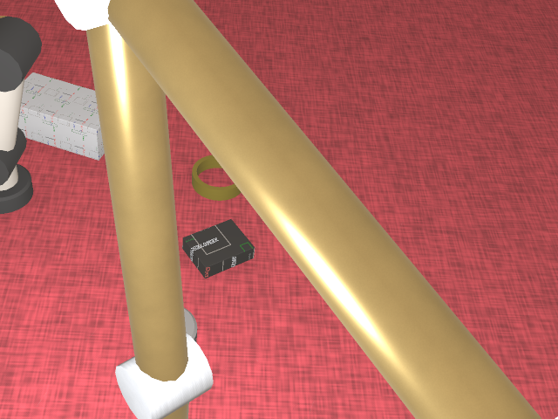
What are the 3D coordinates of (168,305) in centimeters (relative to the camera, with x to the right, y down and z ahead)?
(-10.3, 9.0, 70.4)

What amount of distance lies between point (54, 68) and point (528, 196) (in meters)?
0.946

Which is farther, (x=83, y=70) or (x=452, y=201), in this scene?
(x=83, y=70)

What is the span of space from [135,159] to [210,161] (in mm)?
732

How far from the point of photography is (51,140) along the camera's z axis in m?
1.328

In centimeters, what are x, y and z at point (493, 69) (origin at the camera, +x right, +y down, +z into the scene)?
(47.8, -31.1, 168.2)

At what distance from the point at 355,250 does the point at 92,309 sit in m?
0.749

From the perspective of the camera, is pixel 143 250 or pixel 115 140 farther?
pixel 143 250

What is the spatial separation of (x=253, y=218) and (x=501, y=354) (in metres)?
0.446

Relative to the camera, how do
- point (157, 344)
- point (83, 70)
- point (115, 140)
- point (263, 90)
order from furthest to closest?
point (83, 70), point (157, 344), point (115, 140), point (263, 90)

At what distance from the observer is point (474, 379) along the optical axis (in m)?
0.394

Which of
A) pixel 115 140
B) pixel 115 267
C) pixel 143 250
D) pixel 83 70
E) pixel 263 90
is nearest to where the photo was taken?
pixel 263 90

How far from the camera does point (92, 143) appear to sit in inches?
51.12

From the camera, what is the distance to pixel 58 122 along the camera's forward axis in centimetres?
129.2

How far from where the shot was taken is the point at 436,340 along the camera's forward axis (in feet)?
1.319

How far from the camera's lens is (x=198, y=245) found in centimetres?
116.8

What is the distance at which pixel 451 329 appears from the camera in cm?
40.8

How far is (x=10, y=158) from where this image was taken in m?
1.149

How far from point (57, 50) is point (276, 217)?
4.065 ft

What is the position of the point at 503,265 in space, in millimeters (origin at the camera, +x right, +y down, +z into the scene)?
(370, 93, 1247)

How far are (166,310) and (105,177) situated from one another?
2.085 ft

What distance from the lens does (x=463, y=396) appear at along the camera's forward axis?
1.284ft

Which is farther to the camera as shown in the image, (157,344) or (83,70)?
(83,70)
